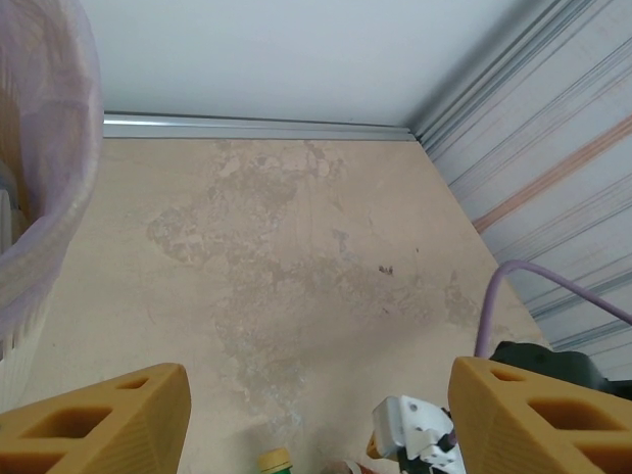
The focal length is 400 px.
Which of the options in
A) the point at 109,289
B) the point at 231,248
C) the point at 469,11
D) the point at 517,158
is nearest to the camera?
the point at 109,289

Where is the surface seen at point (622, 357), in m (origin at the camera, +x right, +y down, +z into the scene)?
(0.572, 0.224, 0.744)

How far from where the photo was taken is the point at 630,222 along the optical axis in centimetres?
70.5

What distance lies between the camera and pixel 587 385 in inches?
9.79

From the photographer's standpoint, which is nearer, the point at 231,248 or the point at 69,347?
the point at 69,347

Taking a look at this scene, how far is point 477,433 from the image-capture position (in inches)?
3.14

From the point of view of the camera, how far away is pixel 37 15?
0.557ft

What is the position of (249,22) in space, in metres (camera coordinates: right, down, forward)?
(-0.095, -0.305, 0.560)

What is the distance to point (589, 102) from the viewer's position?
2.374 feet

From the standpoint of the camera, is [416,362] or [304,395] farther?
[416,362]

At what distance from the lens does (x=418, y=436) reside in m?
0.30

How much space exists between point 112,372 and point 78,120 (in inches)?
11.79

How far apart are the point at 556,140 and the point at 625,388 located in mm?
613

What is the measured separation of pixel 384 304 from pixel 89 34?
0.51 m

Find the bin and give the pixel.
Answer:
[41, 194]

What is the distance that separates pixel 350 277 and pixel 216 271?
0.670 feet

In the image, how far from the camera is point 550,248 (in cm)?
80.9

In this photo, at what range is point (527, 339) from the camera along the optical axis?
0.74m
